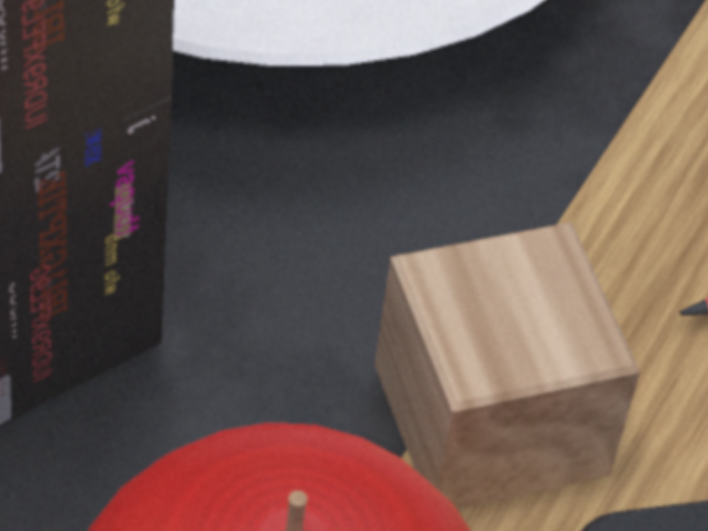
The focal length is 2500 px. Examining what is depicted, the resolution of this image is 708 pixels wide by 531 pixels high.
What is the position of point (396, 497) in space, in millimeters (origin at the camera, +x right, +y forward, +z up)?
(6, 375, -35)

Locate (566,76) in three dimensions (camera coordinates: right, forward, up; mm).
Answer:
(44, 515, 39)

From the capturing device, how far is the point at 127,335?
45.4cm

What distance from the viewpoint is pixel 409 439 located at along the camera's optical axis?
0.449m

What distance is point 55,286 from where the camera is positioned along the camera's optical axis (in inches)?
16.86

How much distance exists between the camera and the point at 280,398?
45.9 cm

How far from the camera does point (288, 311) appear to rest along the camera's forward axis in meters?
0.471

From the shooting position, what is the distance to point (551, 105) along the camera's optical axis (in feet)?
1.672

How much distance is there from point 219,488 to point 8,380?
0.081 metres

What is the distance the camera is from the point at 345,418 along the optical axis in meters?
0.457

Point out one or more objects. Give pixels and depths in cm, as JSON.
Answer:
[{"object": "block", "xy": [504, 365], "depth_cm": 42.4}]

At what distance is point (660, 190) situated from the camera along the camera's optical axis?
49.7cm

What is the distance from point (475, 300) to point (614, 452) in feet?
0.131
